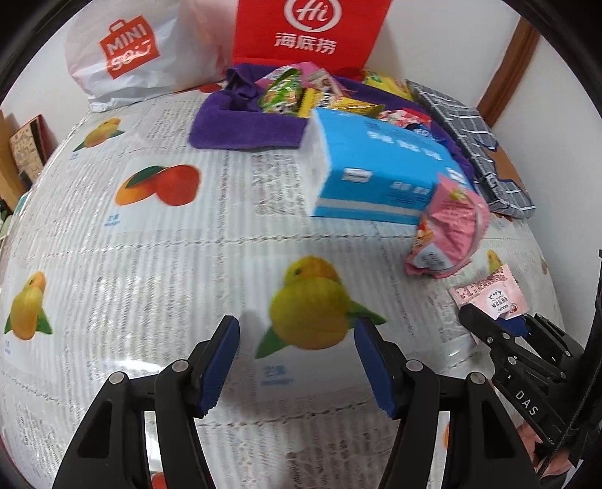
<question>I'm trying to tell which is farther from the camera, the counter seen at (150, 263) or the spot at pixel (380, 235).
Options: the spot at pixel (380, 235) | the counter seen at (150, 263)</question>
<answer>the spot at pixel (380, 235)</answer>
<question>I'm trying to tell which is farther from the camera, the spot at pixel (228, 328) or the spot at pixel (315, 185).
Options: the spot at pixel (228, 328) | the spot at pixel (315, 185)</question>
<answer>the spot at pixel (315, 185)</answer>
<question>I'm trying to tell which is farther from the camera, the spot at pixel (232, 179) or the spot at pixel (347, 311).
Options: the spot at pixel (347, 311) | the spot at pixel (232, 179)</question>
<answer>the spot at pixel (232, 179)</answer>
